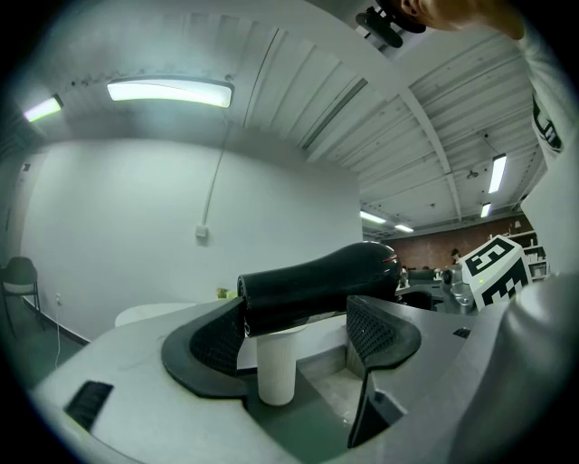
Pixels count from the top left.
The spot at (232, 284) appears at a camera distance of 1.08 meters.
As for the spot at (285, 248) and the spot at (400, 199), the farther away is the spot at (400, 199).
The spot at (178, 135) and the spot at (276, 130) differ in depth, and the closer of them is the spot at (178, 135).
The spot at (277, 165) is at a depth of 1.48 meters.
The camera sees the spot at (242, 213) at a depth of 1.23 meters.
